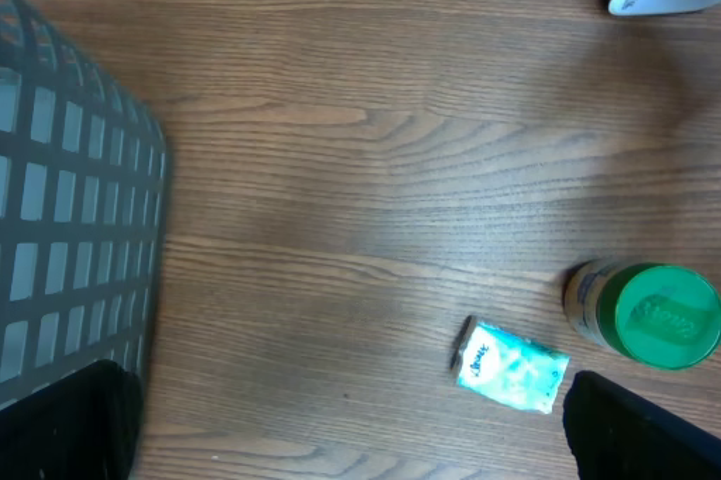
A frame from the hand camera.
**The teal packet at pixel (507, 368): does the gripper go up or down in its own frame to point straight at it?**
Go down.

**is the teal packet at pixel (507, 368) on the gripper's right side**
Yes

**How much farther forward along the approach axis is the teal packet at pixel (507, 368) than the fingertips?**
7.5 inches along the approach axis.

